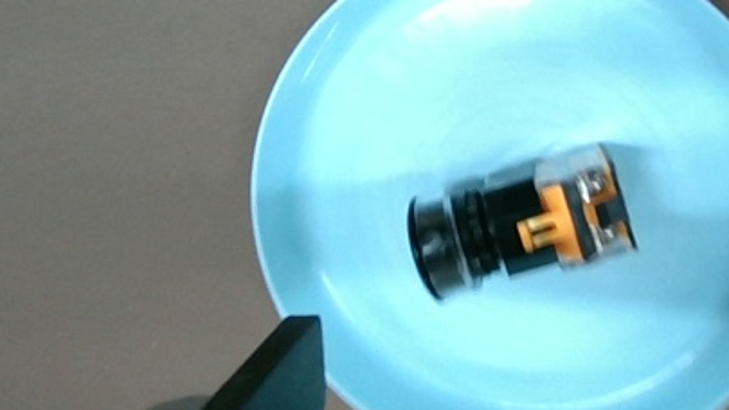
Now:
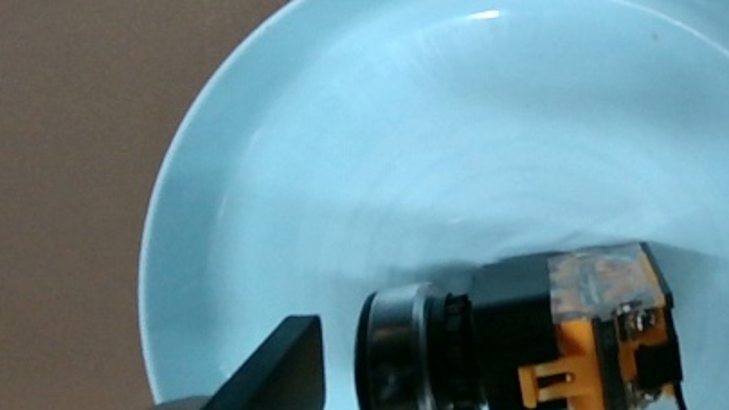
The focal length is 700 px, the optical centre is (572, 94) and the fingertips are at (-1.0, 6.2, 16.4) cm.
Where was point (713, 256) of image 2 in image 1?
[651, 147]
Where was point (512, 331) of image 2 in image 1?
[510, 203]
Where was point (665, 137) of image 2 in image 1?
[607, 67]
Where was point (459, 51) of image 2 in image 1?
[454, 25]
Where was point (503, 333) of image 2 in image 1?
[504, 205]
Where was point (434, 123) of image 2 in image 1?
[443, 79]
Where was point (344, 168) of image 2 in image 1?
[384, 117]
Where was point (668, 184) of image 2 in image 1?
[615, 101]
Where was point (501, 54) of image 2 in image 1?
[483, 24]
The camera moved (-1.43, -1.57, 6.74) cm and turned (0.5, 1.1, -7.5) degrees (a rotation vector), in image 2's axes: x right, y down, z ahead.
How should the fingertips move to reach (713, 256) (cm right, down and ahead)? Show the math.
Match in image 1: (651, 147)
Lens distortion: small
Without the rotation = (651, 147) rotated by (-0.5, -1.1, 7.5) degrees = (630, 162)
Parallax in y = 162 - 256 = -94 px
Pixels from centre = 162 - 94 = 68 px
Depth = (focal length * move down - pixels from centre * move ahead) / parallax = (700 * (-1.57) - 68 * 6.74) / (-94) = (-1099 - 458.32) / (-94) = -1557.32 / (-94) = 16.6 cm
Right of the camera = (x - centre x) * depth / focal length = (713 - 572) * 16.6 / 700 = 3.3 cm
Down from the camera = (y - centre y) * depth / focal length = (256 - 94) * 16.6 / 700 = 3.8 cm
From the fingertips = (right, down, depth) - fingertips = (3.3, 3.8, 16.6) - (-1.0, 6.2, 16.4) = (4.3, -2.4, 0.2) cm
Would the fingertips close on that exact spot? no
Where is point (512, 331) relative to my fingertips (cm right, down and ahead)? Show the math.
Match in image 1: (510, 203)
Lens distortion: small
Without the rotation = (510, 203) rotated by (-0.5, -1.1, 7.5) degrees = (482, 200)
Parallax in y = 200 - 331 = -131 px
Pixels from centre = 200 - 94 = 106 px
Depth = (focal length * move down - pixels from centre * move ahead) / parallax = (700 * (-1.57) - 106 * 6.74) / (-131) = (-1099 - 714.44) / (-131) = -1813.44 / (-131) = 13.8 cm
Right of the camera = (x - centre x) * depth / focal length = (512 - 572) * 13.8 / 700 = -1.2 cm
Down from the camera = (y - centre y) * depth / focal length = (331 - 94) * 13.8 / 700 = 4.7 cm
From the fingertips = (right, down, depth) - fingertips = (-1.2, 4.7, 13.8) - (-1.0, 6.2, 16.4) = (-0.2, -1.5, -2.6) cm
Would the fingertips close on that exact spot? maybe
